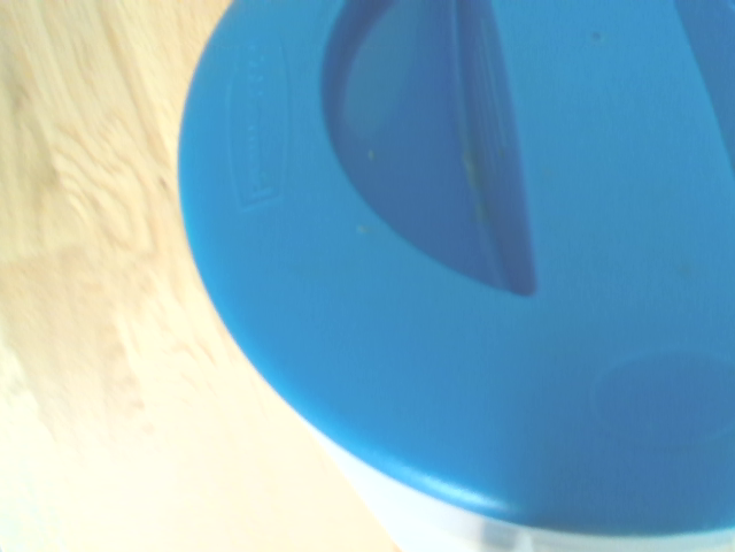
the camera and the spot at pixel (74, 280) more than 60 centimeters apart? -> No
the camera and the spot at pixel (160, 152) more than 21 centimeters apart? -> Yes
the camera and the spot at pixel (310, 447) more than 20 centimeters apart? -> Yes
the camera and the spot at pixel (89, 376) more than 20 centimeters apart? -> Yes
the camera and the spot at pixel (215, 369) more than 82 centimeters apart? -> No
the camera and the spot at pixel (249, 426) more than 20 centimeters apart? -> Yes
